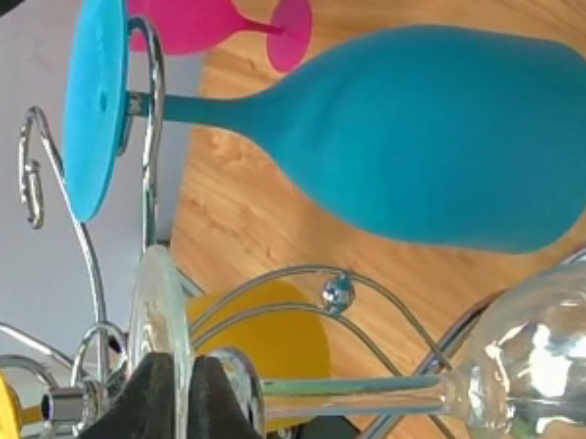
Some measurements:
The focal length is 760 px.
- depth of the surface at column 414, row 16
(a) 29 centimeters
(b) 61 centimeters
(c) 130 centimeters
(d) 14 centimeters
- (b) 61 centimeters
- How far is the surface at column 324, row 187 from the surface at column 110, row 242?
(a) 77 centimeters
(b) 158 centimeters
- (a) 77 centimeters
- Depth check: is the surface at column 377, row 334 in front of the surface at column 326, row 120 from the camera's point of view?
(a) No
(b) Yes
- (a) No
- From this vantage point, how far off is the surface at column 324, row 187?
(a) 47 centimeters
(b) 84 centimeters
(c) 150 centimeters
(d) 26 centimeters
- (d) 26 centimeters
- Estimate the distance between the camera and the surface at column 110, row 242.
(a) 99 centimeters
(b) 47 centimeters
- (a) 99 centimeters
- Estimate the camera's range to the surface at column 428, row 206.
(a) 15 centimeters
(b) 26 centimeters
(c) 44 centimeters
- (b) 26 centimeters
- Can you estimate how far the surface at column 377, row 334 is from the surface at column 326, row 120?
(a) 40 centimeters
(b) 20 centimeters
- (a) 40 centimeters
